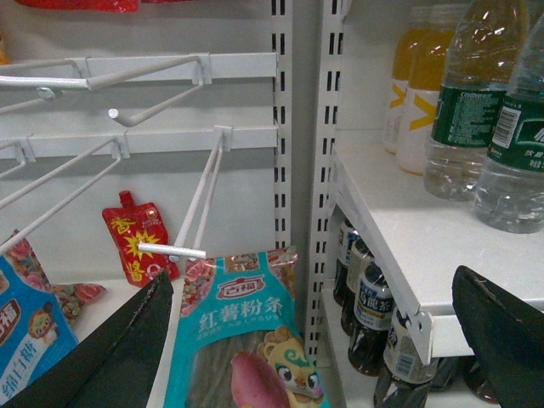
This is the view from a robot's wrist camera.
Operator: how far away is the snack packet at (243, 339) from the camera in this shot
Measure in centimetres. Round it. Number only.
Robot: 45
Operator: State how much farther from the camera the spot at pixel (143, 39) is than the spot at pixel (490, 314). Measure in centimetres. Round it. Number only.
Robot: 35
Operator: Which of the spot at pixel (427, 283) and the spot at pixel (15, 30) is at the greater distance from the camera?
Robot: spot at pixel (15, 30)
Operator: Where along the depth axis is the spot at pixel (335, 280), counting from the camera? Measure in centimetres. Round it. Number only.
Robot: 68
